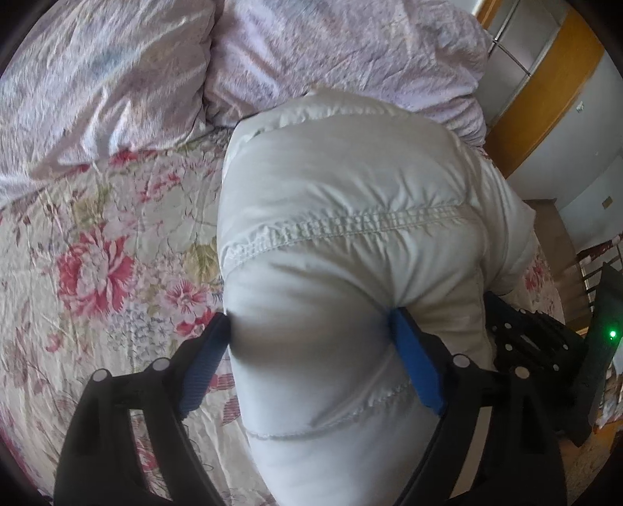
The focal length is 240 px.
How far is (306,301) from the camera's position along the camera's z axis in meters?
0.098

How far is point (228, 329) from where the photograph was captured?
0.108 m

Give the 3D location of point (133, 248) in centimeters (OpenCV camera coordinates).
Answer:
(-17.5, -0.5, 19.0)

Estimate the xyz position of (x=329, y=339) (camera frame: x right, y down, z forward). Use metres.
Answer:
(0.008, 0.037, 0.097)

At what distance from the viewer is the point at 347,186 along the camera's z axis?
11.0 centimetres

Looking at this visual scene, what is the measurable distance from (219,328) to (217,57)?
32.9 centimetres

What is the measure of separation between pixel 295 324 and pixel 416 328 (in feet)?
0.170

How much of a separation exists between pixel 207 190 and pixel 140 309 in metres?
0.138

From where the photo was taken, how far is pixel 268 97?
263 mm

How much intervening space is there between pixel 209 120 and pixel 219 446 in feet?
1.191

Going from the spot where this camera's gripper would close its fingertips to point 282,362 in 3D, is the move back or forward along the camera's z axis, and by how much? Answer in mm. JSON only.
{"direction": "back", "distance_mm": 35}

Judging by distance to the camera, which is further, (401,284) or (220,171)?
(220,171)

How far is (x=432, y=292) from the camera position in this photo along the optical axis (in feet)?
0.362

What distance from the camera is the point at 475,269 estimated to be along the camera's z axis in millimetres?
116

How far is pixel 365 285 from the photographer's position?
0.103 metres

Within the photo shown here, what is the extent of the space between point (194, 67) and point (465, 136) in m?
0.493

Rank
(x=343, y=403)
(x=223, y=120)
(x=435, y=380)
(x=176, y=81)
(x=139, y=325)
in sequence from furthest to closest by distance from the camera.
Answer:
(x=223, y=120) → (x=176, y=81) → (x=139, y=325) → (x=343, y=403) → (x=435, y=380)

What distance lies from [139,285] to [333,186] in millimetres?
191

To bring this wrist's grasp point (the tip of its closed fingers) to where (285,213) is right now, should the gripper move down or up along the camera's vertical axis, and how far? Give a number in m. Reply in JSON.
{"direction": "up", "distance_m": 0.053}

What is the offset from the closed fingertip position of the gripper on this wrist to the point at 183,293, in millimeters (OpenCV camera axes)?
(-110, 0, 55)

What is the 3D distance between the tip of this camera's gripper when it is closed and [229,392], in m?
0.102

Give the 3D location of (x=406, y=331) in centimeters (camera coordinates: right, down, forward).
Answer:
(4.1, 3.4, 9.3)

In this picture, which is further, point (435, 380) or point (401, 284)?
point (401, 284)

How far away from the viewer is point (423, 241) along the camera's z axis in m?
0.107

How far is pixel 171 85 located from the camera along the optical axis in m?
0.200

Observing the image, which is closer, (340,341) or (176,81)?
(340,341)

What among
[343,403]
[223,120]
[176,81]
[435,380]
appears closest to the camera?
[435,380]
